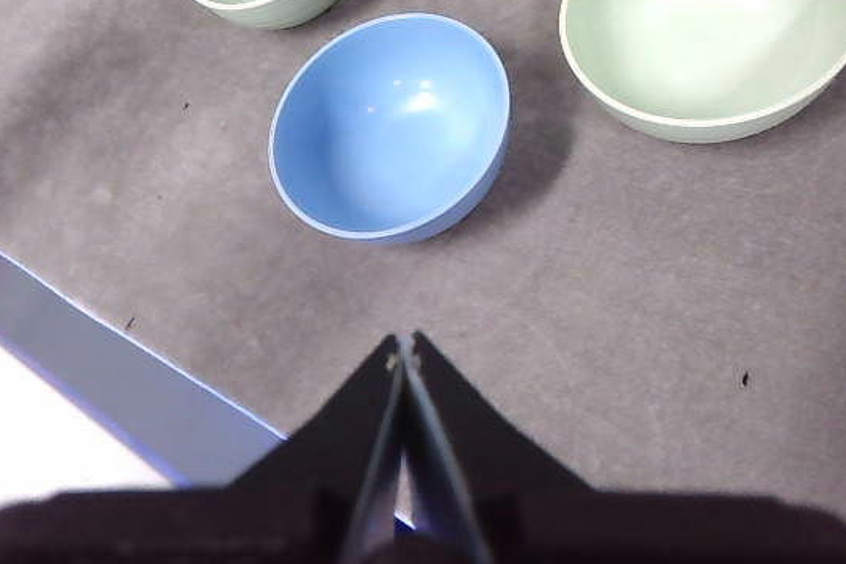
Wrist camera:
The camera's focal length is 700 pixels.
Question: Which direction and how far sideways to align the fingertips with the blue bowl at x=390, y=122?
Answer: Left by 8 millimetres.

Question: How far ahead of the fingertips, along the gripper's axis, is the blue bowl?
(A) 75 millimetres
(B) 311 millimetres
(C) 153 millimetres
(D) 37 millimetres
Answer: B

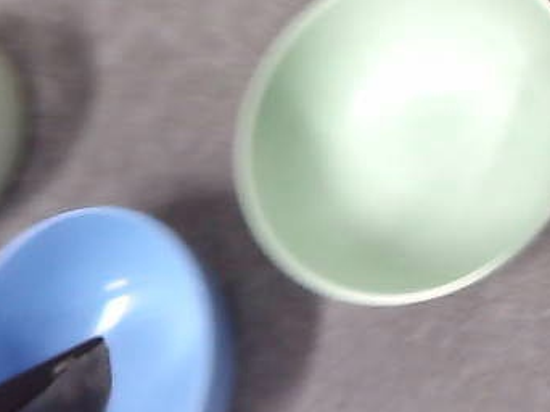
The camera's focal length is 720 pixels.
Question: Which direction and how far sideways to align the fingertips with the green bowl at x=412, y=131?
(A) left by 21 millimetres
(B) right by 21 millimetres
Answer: B

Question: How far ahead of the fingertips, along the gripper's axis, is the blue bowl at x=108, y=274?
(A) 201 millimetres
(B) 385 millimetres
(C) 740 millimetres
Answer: A

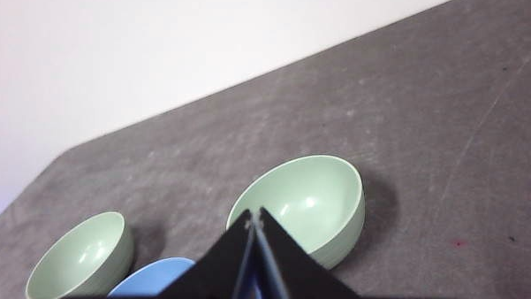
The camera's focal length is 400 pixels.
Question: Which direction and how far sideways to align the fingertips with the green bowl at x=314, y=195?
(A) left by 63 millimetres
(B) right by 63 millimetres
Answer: B

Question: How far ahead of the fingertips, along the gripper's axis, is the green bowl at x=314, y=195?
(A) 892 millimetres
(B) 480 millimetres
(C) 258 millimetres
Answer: C

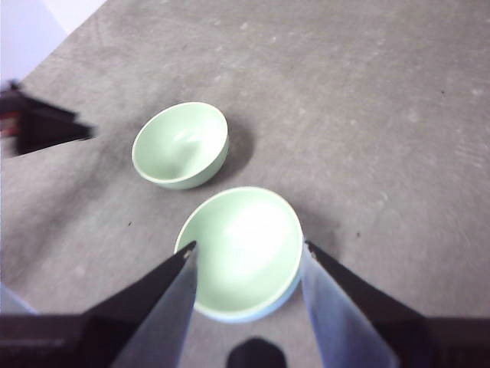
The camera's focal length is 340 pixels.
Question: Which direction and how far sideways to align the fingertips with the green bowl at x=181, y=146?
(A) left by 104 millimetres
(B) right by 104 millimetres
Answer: A

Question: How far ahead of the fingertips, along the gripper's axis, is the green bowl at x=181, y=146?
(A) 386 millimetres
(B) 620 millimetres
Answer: A

